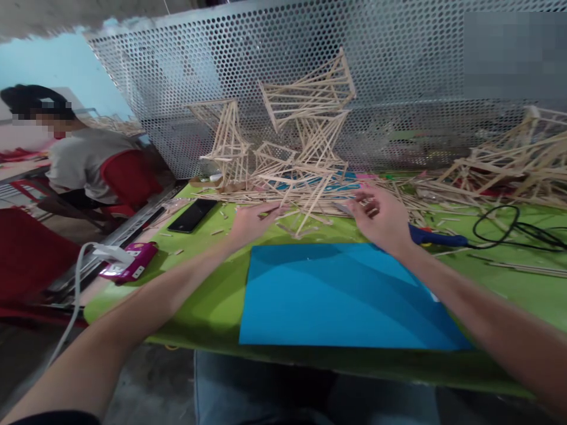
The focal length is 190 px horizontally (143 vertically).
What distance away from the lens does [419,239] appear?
393 millimetres

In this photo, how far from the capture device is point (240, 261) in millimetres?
373

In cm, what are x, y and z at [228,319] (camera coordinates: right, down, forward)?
(-8.6, 21.9, 27.9)

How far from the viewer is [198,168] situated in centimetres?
71.1

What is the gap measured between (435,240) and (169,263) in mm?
541

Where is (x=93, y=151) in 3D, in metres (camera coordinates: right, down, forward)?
(-1.065, -0.449, 0.954)

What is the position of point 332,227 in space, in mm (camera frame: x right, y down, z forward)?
(113, 48, 447)

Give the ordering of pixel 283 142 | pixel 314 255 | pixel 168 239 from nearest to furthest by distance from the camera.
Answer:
pixel 314 255
pixel 168 239
pixel 283 142

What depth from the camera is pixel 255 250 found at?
397 mm

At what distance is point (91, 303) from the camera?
0.995 ft

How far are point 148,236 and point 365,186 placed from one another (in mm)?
647

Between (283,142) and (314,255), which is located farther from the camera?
(283,142)

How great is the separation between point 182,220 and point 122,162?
77.4 centimetres

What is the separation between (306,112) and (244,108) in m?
0.207

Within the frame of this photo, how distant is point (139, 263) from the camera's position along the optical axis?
0.346 metres

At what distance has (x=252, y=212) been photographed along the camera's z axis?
33.2 cm

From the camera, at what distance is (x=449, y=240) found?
38.4 centimetres

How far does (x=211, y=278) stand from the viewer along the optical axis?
1.111 ft

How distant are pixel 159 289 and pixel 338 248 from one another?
0.332m

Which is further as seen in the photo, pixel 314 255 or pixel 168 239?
pixel 168 239

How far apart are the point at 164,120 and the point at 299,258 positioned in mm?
662

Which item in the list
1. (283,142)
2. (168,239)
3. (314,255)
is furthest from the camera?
(283,142)
